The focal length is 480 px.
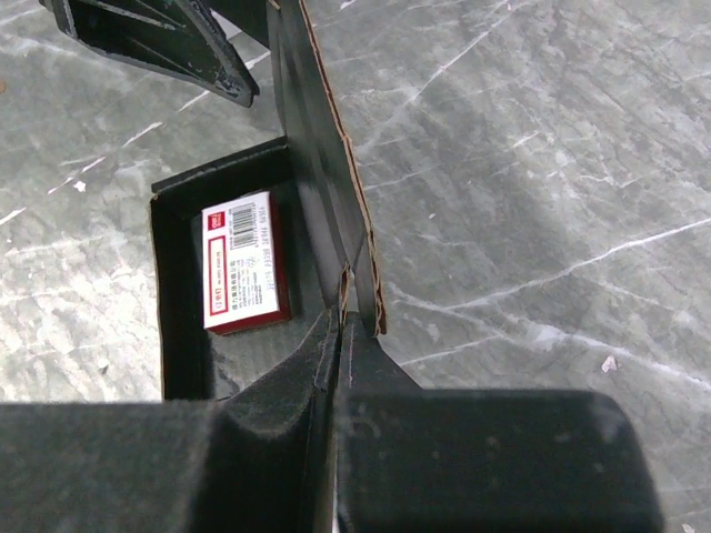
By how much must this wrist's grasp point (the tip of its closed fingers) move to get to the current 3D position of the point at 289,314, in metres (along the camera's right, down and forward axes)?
(-0.031, 0.007, 0.097)

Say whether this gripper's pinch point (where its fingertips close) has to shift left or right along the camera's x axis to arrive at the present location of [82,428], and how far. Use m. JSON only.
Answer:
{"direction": "left", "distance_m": 0.016}

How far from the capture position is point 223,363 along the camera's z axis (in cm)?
25.1

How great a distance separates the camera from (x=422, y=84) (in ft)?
0.921

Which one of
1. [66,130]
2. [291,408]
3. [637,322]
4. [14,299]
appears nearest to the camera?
[291,408]

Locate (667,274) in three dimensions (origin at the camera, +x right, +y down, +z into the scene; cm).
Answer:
(15.6, 0.4, 23.6)

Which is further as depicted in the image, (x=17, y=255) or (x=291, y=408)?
(x=17, y=255)

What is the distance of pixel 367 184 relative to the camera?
271mm

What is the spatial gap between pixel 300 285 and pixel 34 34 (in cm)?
27.1

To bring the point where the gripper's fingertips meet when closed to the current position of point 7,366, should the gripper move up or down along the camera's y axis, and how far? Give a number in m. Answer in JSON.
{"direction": "down", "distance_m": 0.040}

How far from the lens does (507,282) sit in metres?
0.247

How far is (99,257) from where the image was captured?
0.286 metres

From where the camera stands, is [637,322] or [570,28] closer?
[637,322]

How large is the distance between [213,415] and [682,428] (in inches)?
10.05

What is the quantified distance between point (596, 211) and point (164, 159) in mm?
249

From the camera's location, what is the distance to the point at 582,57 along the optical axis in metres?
0.270

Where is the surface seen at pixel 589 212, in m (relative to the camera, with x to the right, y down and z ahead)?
(0.123, -0.028, 0.249)

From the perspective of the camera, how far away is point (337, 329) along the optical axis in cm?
12.7

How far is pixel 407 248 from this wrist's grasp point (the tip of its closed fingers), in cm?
11.8

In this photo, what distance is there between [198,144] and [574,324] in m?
0.236

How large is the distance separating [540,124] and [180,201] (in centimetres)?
20.2

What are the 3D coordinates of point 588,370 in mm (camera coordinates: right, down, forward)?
(113, 51, 232)

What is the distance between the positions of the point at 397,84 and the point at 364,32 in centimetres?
4.3

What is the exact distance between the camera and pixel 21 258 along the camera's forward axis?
0.962 feet

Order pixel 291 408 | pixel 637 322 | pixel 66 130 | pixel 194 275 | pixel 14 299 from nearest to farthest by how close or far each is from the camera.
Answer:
1. pixel 291 408
2. pixel 637 322
3. pixel 194 275
4. pixel 14 299
5. pixel 66 130

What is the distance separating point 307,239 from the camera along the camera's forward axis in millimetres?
258

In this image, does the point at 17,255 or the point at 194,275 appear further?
the point at 17,255
